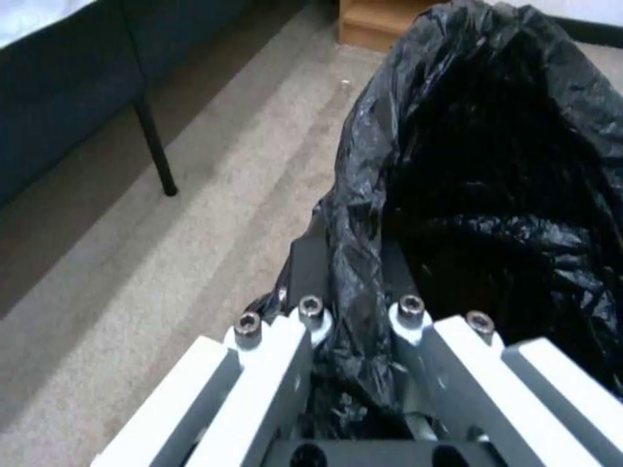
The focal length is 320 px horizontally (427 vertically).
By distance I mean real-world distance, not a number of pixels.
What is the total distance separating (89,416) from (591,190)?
22.98 inches

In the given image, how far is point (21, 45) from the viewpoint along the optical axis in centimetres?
36.7

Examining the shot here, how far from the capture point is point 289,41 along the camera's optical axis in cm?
109.2

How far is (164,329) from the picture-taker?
523 mm

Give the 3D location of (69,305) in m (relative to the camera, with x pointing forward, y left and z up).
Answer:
(0.546, 0.421, -0.095)

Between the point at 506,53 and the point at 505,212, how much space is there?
0.068 metres

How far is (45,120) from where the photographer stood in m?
0.413

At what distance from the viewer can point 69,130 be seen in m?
0.445

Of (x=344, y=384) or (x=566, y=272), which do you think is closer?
(x=344, y=384)

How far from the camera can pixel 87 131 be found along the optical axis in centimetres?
47.2

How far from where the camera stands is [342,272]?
98mm

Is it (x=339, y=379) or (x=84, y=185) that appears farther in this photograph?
(x=84, y=185)

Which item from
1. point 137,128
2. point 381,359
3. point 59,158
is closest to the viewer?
point 381,359

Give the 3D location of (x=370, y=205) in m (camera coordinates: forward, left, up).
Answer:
(0.108, -0.020, 0.007)

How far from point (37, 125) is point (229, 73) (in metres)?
0.635

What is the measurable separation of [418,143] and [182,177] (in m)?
0.670

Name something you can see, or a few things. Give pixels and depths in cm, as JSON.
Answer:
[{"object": "trash bin", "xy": [494, 195], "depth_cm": 18.1}]

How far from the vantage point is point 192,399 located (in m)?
0.070
